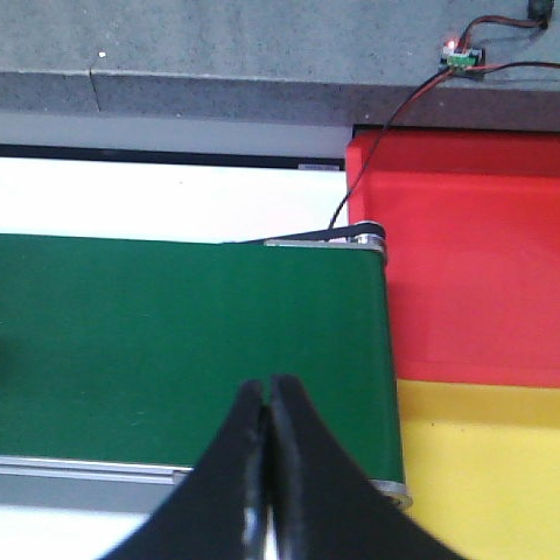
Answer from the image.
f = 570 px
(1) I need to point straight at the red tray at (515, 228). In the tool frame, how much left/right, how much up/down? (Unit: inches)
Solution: Right 7.9 inches and down 2.6 inches
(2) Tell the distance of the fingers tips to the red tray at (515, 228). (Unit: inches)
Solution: About 16.4 inches
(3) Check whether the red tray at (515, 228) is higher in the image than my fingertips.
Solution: Yes
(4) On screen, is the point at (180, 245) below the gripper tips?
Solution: No
